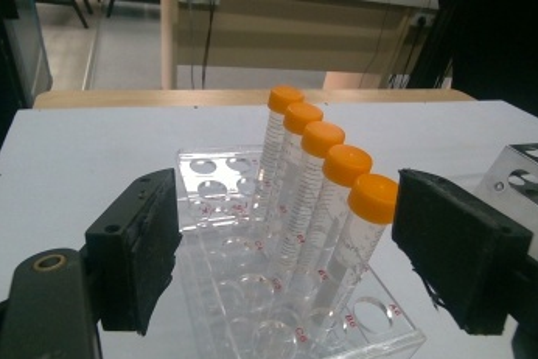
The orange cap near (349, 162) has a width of 0.7 inches.
